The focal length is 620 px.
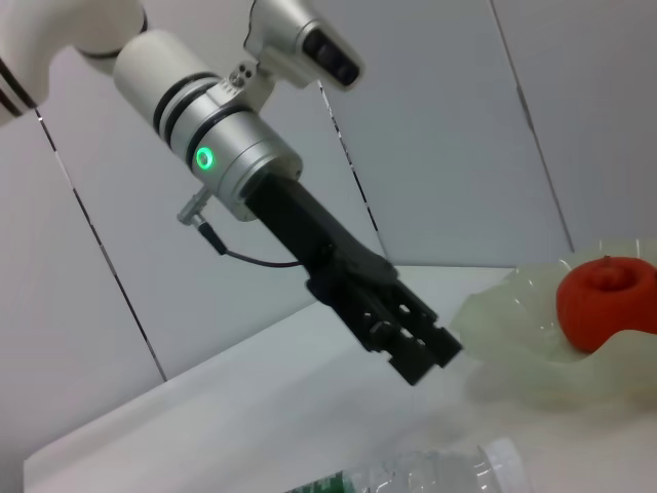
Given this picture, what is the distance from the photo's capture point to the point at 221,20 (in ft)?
3.015

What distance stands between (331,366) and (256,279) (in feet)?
0.977

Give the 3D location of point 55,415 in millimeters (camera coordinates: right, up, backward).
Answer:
(-374, -224, -840)

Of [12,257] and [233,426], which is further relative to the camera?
[12,257]

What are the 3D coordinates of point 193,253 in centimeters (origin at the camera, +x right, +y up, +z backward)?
(-21.0, -0.8, -91.9)

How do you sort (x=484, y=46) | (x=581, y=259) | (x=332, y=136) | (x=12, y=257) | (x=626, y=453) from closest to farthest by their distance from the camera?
(x=626, y=453) → (x=581, y=259) → (x=484, y=46) → (x=12, y=257) → (x=332, y=136)

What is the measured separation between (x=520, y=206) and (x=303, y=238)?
0.408 metres

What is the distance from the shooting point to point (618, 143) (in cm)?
58.4

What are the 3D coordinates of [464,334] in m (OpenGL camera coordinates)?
(0.112, -0.075, -0.542)

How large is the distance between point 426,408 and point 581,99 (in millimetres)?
326

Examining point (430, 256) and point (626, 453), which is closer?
point (626, 453)

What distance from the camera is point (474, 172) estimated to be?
2.544 ft

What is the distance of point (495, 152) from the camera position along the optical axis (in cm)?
72.9

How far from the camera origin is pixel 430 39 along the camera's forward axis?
73.9 cm

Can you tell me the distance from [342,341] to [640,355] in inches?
16.34

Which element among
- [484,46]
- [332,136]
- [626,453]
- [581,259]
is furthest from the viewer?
[332,136]

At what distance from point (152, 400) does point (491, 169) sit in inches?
20.90

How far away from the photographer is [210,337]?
0.934 metres

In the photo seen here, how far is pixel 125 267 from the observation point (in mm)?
876

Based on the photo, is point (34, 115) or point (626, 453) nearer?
point (626, 453)

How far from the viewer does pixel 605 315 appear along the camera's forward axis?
1.554ft

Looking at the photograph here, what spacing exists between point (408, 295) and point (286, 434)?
23.5 cm

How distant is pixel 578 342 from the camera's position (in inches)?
19.61
